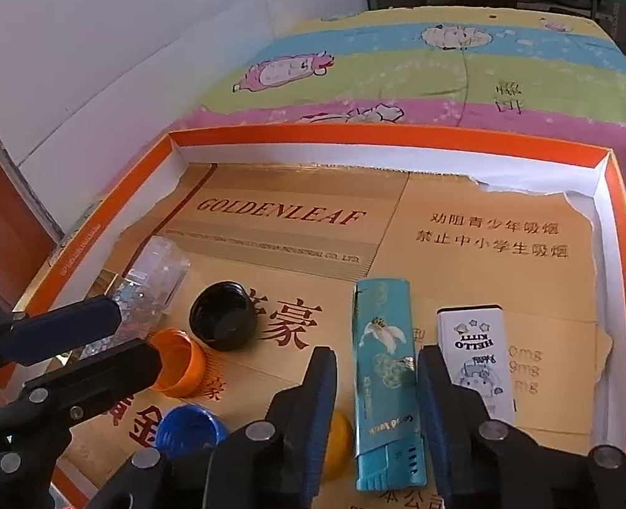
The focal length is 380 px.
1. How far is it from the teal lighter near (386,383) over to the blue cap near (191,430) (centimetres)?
Roughly 8.2 cm.
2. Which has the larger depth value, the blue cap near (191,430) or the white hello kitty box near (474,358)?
Probably the blue cap.
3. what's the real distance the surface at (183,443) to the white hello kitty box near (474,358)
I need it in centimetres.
I'd say 11.8 cm.
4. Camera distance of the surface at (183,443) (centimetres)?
Depth: 13.7 cm.
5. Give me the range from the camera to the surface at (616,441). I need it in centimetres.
8.6 cm or so.
